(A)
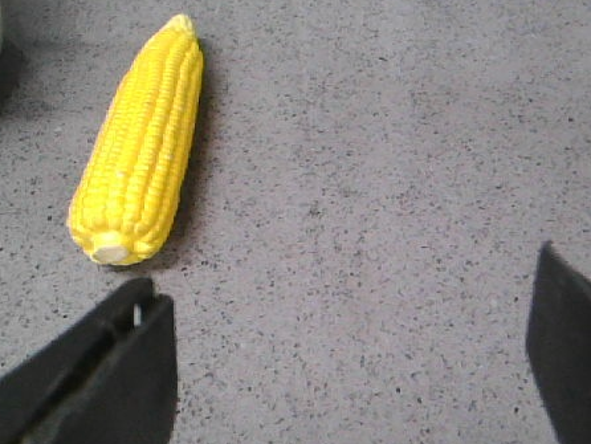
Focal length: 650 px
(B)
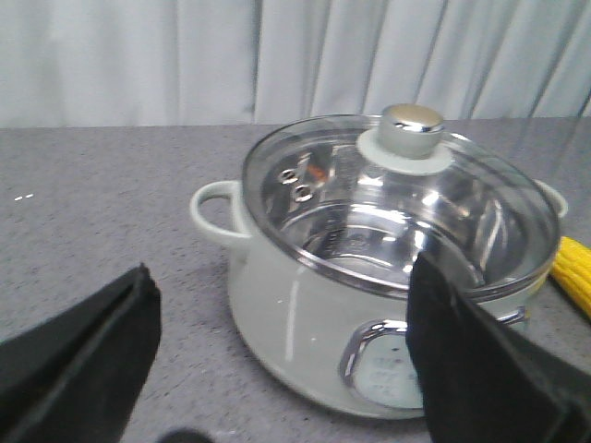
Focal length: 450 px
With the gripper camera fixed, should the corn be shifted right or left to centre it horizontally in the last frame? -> left
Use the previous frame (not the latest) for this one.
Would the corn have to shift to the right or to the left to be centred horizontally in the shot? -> right
